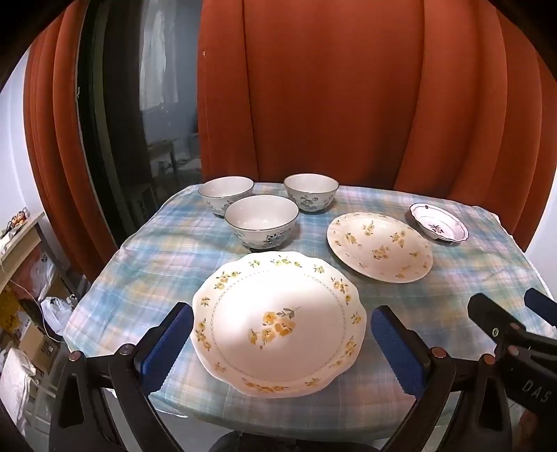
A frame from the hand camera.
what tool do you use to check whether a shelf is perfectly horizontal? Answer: a spirit level
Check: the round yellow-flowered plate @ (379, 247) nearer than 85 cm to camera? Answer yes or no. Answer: Yes.
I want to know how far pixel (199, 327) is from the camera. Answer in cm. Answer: 22.3 cm.
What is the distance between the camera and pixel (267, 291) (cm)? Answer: 28.9 cm.
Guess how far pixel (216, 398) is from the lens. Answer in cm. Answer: 17.5 cm.
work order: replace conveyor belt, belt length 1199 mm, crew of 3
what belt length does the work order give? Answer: 1199 mm
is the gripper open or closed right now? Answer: the gripper is open.
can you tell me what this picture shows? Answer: a black gripper reaches toward a table with a plaid cloth, set with flowered plates and a few bowls in front of reddish-orange curtains.
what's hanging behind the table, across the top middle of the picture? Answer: a reddish-orange curtain
